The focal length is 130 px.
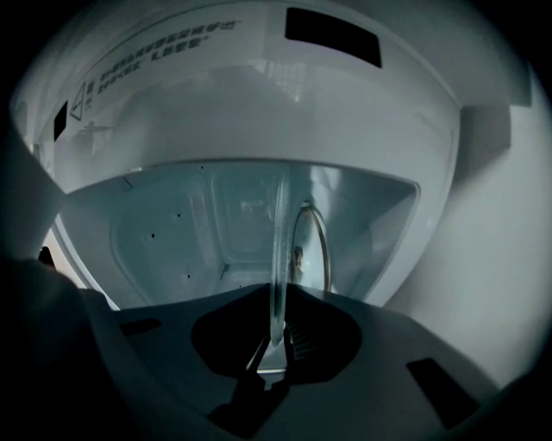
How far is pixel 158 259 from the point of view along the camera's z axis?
149 mm
